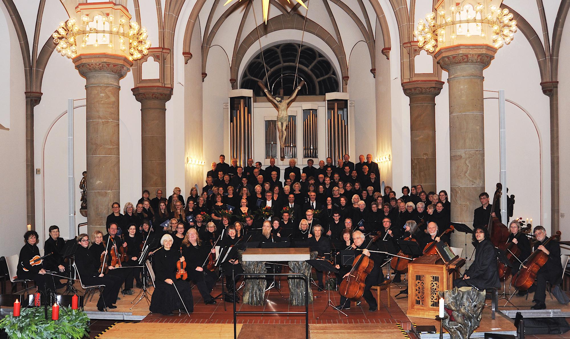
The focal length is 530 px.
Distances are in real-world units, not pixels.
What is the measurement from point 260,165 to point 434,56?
6.21m

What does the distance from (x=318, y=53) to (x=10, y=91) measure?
34.2 feet

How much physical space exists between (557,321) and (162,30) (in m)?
10.6

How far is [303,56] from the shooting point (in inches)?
771

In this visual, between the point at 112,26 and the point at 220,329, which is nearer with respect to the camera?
the point at 220,329

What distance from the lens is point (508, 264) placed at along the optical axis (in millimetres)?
7191

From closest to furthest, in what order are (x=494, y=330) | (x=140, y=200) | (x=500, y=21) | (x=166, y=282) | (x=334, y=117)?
(x=494, y=330)
(x=166, y=282)
(x=500, y=21)
(x=140, y=200)
(x=334, y=117)

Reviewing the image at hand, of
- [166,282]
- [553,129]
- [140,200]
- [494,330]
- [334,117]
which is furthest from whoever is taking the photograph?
[334,117]

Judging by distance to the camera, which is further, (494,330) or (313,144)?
(313,144)

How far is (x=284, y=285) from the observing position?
30.0ft

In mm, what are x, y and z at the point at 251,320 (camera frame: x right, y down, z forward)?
(-438, 1978, 6918)

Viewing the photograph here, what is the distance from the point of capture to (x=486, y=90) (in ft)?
39.1

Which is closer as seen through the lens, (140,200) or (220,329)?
(220,329)

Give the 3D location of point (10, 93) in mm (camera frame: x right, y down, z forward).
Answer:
(-6863, -1911, 13219)

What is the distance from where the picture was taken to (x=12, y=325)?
4434mm

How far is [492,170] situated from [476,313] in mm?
10014

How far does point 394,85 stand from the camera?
13.0 meters

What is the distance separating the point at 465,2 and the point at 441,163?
5.24 m

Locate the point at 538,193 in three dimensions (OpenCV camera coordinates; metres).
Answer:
(6.50, 0.61, 13.52)

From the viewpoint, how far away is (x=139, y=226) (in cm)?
994

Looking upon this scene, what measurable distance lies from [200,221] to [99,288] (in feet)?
7.78

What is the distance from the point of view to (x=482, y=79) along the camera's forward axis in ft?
29.3

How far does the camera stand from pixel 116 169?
9234mm
